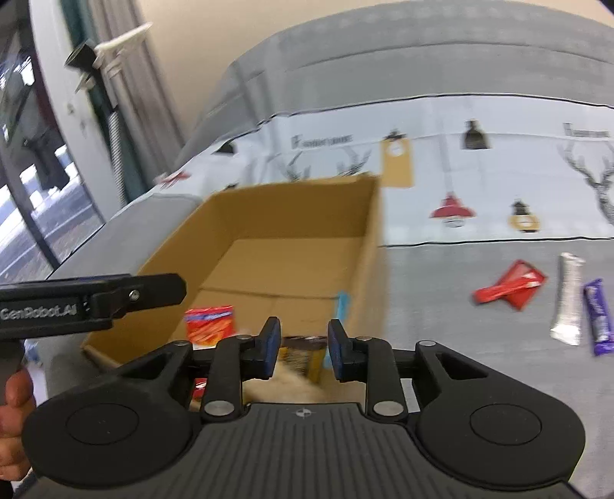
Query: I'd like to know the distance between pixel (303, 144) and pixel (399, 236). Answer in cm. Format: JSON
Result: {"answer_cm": 29.3}
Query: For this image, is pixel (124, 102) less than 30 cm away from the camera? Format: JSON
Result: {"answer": false}
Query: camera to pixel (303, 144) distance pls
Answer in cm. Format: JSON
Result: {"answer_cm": 58.8}
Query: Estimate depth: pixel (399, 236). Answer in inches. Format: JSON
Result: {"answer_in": 18.4}
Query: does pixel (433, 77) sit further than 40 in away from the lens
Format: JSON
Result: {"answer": false}
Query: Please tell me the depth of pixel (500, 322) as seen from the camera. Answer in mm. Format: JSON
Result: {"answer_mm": 286}
